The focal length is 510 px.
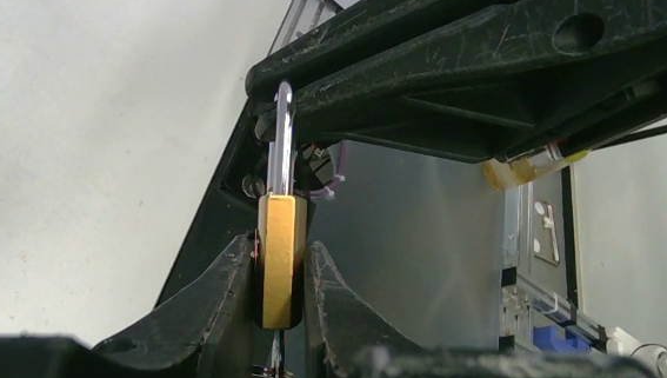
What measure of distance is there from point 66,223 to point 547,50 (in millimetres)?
459

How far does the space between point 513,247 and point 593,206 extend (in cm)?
210.6

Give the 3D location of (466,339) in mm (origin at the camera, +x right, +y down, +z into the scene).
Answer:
(192, 219, 752)

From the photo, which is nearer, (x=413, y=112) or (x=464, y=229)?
(x=413, y=112)

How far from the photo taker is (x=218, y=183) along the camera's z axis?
574 millimetres

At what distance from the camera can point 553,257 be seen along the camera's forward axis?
261.5cm

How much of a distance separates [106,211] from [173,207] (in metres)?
0.070

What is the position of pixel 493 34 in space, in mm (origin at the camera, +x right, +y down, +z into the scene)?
(35, -34, 115)

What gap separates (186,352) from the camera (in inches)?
2.61

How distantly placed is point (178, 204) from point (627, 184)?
266.2 cm

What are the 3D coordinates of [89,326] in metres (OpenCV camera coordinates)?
(-0.218, 0.123, 0.439)

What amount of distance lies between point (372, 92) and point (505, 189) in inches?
34.35

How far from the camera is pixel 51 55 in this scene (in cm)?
50.2

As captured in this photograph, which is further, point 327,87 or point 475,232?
point 475,232

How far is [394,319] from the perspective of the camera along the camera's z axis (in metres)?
0.678

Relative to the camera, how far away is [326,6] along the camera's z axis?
81.1 cm

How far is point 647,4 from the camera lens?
10.1 centimetres

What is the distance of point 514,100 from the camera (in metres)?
0.147

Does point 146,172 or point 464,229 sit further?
point 464,229

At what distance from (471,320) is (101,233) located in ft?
1.781

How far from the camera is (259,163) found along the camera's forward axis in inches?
24.00

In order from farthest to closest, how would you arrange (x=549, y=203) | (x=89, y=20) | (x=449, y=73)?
1. (x=549, y=203)
2. (x=89, y=20)
3. (x=449, y=73)

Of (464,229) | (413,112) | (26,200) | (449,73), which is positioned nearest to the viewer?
(449,73)
